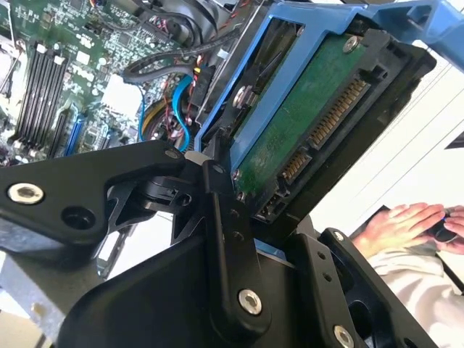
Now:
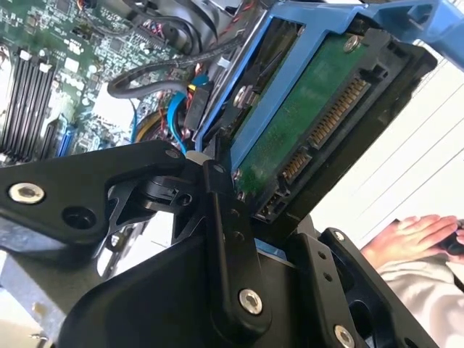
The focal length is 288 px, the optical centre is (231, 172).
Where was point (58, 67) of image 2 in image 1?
[70, 60]
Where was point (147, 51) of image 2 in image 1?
[153, 45]
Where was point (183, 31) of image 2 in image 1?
[186, 26]
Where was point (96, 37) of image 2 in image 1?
[105, 32]
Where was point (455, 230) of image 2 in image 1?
[443, 217]
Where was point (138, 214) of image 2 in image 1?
on the gripper
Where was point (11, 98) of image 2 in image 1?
[27, 89]
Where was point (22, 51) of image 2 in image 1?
[39, 45]
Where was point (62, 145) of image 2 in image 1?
[73, 133]
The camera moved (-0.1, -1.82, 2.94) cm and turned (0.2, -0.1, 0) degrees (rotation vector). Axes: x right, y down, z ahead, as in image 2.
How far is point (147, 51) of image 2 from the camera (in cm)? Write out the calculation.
In image 1: (153, 45)
Lens distortion: small
Without the rotation = (153, 45) rotated by (-0.2, 0.1, 0) degrees = (154, 46)
Disparity in x = 154 - 147 = 7 px, too small to triangulate
Estimated depth ≈ 31.0 cm
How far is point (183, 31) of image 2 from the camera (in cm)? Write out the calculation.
In image 1: (186, 26)
Lens distortion: small
Without the rotation = (186, 26) rotated by (-0.2, 0.1, 0) degrees = (187, 27)
Disparity in x = 187 - 183 = 4 px, too small to triangulate
Estimated depth ≈ 29.7 cm
